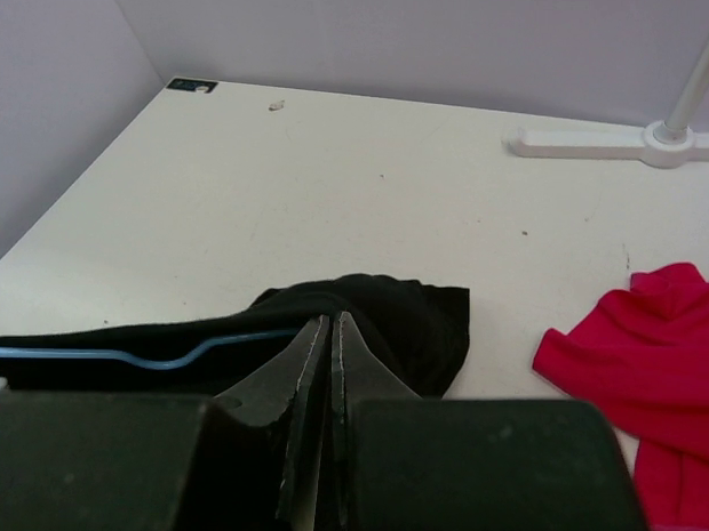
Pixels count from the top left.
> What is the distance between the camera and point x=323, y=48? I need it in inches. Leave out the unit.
28.2
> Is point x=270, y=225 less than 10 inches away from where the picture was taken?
No.
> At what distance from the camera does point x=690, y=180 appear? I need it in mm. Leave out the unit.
538
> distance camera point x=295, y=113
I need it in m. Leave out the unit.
0.746
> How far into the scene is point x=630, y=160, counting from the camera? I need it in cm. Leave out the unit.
57.1
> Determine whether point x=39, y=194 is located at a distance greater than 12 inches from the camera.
Yes.
